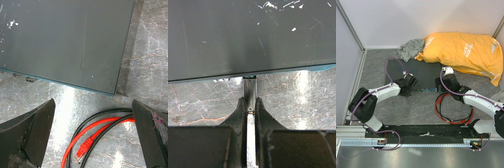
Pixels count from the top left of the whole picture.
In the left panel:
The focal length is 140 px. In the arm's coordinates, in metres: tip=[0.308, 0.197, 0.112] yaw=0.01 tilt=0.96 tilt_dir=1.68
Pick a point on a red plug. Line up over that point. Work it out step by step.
Red plug: at (82, 148)
Where the gripper would land: (101, 100)
Offset right in the image ≈ -0.031 m
Offset up in the image ≈ -0.081 m
Image right, in the arm's axes = (cos(yaw), sin(yaw)) = (cos(0.01), sin(0.01)) = (1.000, 0.010)
Image up, in the arm's axes = (-sin(yaw), cos(yaw)) = (-0.010, 1.000)
Move = offset right * image right + offset up * image up = -0.031 * (1.000, 0.010) + (-0.081) * (-0.010, 1.000) = (-0.030, -0.081) m
Target = tip + move = (0.308, 0.197) + (-0.030, -0.081) = (0.278, 0.116) m
Distance to move = sqrt((-0.030)^2 + (-0.081)^2) = 0.086 m
Lined up already (within 0.02 m)? 0.086 >= 0.02, so no
